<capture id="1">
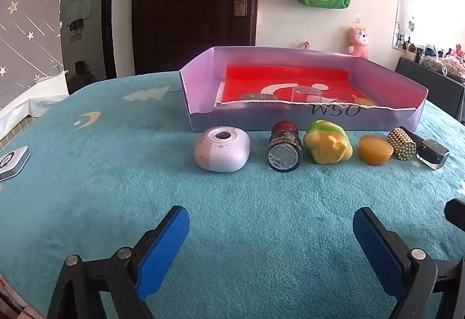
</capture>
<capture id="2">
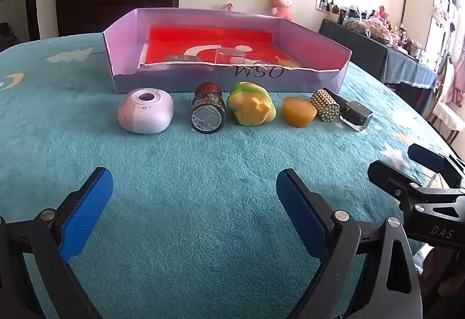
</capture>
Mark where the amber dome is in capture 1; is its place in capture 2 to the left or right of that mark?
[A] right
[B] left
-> B
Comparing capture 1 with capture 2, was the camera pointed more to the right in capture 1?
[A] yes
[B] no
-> B
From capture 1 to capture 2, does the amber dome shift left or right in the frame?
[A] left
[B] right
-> A
